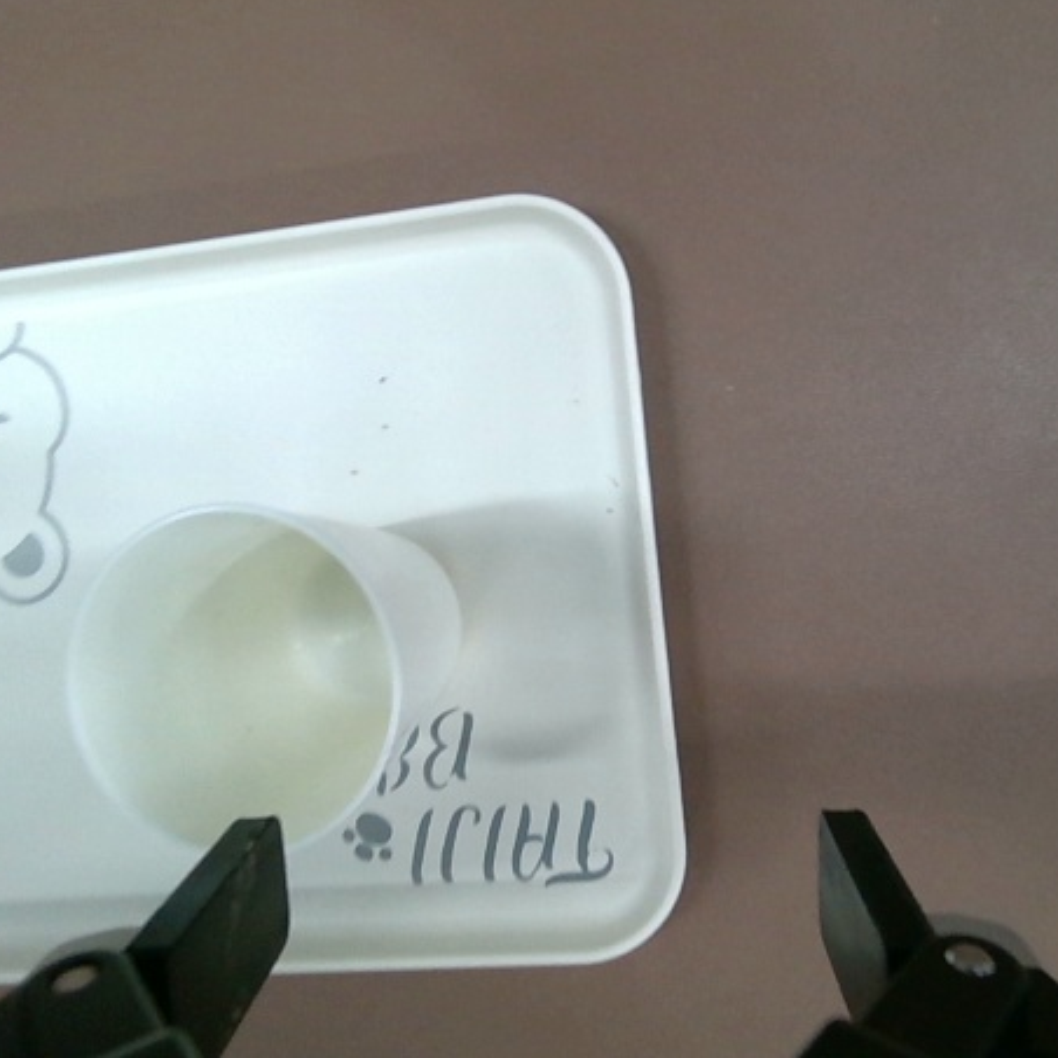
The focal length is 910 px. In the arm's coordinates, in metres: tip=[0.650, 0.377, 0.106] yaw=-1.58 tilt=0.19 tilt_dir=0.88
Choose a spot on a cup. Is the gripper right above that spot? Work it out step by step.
Cup: pixel (260, 647)
Going straight down, the gripper lands at: (623, 703)
Error right in the image: about -0.104 m
Error up in the image: about 0.018 m
Image right, in the arm's axes = (cos(yaw), sin(yaw)) = (cos(-1.58), sin(-1.58)) = (-0.009, -1.000)
Image up, in the arm's axes = (-sin(yaw), cos(yaw)) = (1.000, -0.009)
Move = error right * image right + error up * image up = -0.104 * (-0.009, -1.000) + 0.018 * (1.000, -0.009) = (0.019, 0.104) m
Goal = tip + move = (0.650, 0.377) + (0.019, 0.104) = (0.669, 0.481) m
Distance to move = sqrt(0.019^2 + 0.104^2) = 0.106 m
Lined up (within 0.02 m)? 0.106 >= 0.02, so no
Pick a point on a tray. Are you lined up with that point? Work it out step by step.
Tray: pixel (415, 373)
Going straight down, the gripper lands at: (623, 703)
Error right in the image: about -0.062 m
Error up in the image: about 0.098 m
Image right, in the arm's axes = (cos(yaw), sin(yaw)) = (cos(-1.58), sin(-1.58)) = (-0.009, -1.000)
Image up, in the arm's axes = (-sin(yaw), cos(yaw)) = (1.000, -0.009)
Move = error right * image right + error up * image up = -0.062 * (-0.009, -1.000) + 0.098 * (1.000, -0.009) = (0.099, 0.061) m
Goal = tip + move = (0.650, 0.377) + (0.099, 0.061) = (0.749, 0.438) m
Distance to move = sqrt(0.099^2 + 0.061^2) = 0.116 m
Lined up (within 0.02 m)? 0.116 >= 0.02, so no
